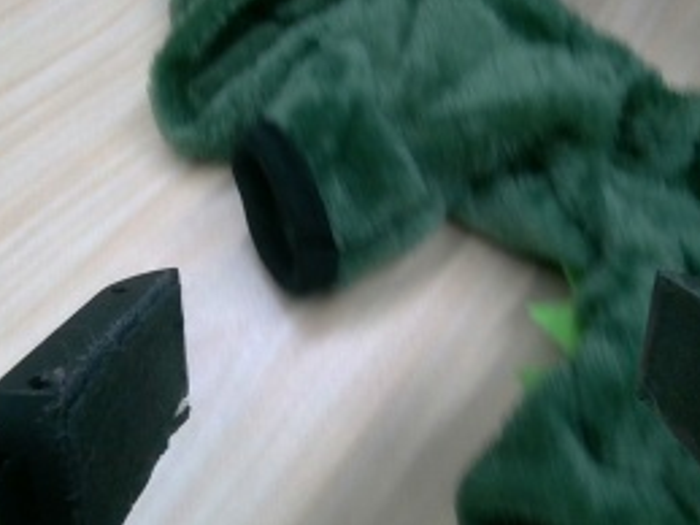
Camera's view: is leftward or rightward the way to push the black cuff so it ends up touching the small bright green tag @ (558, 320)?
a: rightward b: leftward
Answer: a: rightward
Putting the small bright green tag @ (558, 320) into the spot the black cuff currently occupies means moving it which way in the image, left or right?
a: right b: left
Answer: b: left
